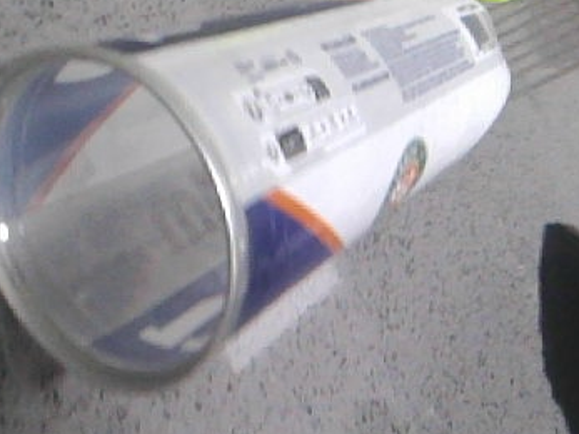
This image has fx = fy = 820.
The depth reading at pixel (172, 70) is sixteen centimetres.
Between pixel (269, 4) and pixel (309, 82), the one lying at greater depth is pixel (269, 4).
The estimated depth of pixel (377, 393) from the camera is thirty centimetres.
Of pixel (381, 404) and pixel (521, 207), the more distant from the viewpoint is pixel (521, 207).
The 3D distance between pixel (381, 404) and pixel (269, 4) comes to sixteen centimetres.
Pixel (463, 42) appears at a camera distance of twenty-eight centimetres.
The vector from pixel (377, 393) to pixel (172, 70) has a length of seventeen centimetres.
